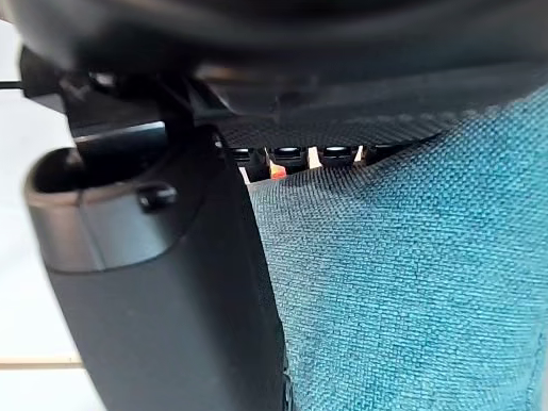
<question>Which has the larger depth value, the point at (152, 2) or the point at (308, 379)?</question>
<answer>the point at (308, 379)</answer>
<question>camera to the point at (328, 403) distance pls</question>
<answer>approx. 10.6 centimeters</answer>
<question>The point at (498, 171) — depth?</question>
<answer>approx. 9.1 centimeters</answer>
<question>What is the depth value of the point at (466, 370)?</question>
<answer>approx. 10.2 centimeters</answer>
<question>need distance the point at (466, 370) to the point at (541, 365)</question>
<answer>approx. 3.1 centimeters</answer>
